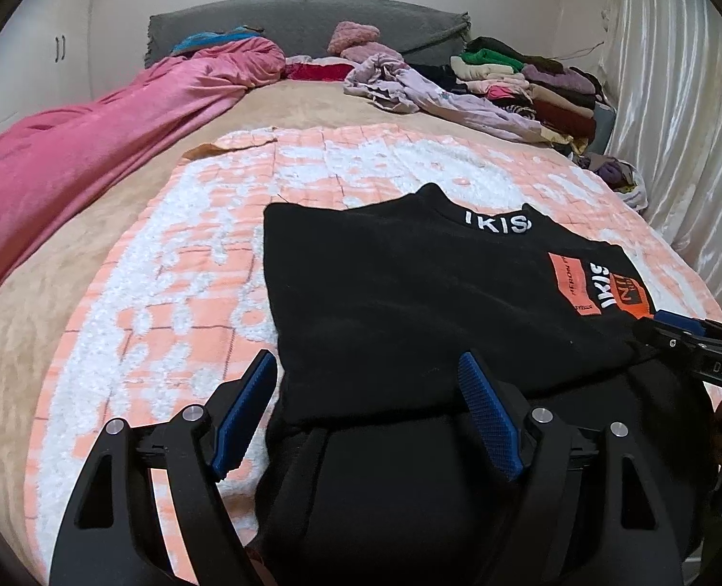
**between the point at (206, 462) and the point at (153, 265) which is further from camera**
The point at (153, 265) is deeper.

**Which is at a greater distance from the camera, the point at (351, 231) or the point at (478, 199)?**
The point at (478, 199), it's more distant.

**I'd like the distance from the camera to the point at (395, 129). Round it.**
About 0.51 metres from the camera.

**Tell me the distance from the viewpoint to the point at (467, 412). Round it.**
0.14 metres.

